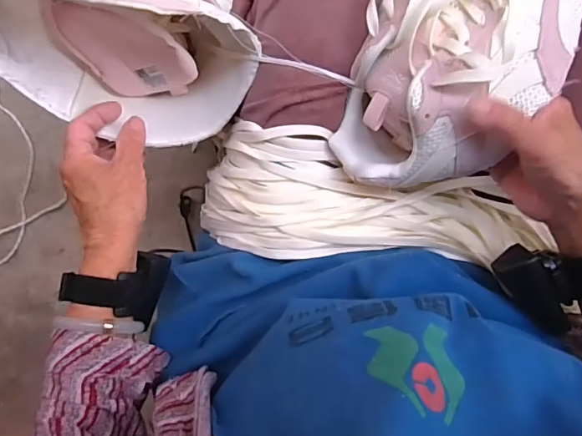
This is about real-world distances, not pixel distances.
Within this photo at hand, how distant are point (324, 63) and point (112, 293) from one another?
245 mm

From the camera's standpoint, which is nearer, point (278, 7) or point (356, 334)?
point (356, 334)

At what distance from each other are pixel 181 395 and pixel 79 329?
0.301 feet

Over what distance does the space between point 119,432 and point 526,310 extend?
320 millimetres

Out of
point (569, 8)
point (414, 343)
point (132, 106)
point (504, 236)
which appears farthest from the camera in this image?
point (132, 106)

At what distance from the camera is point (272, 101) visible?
0.383 metres

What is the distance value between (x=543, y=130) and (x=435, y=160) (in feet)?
0.245

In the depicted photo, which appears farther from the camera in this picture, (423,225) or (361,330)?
(423,225)

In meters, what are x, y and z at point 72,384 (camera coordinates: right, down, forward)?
(-0.155, 0.119, 0.342)

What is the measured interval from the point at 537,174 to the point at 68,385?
0.359 m

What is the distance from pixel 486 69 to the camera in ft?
1.030

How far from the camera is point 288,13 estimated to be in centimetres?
38.0

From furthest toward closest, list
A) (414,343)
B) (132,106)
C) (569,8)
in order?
(132,106) → (569,8) → (414,343)

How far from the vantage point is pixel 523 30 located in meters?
0.326

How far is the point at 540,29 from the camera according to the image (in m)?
0.327

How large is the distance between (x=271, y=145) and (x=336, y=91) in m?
0.069

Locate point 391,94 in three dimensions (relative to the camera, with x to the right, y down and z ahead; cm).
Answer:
(7.5, -9.1, 34.8)

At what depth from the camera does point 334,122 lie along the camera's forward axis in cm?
39.2

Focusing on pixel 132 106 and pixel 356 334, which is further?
pixel 132 106

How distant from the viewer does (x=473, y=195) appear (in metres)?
0.417

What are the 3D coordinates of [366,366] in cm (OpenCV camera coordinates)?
(4.1, 8.0, 25.2)

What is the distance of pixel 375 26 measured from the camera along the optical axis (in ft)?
1.155

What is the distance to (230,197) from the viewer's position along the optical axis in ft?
1.354
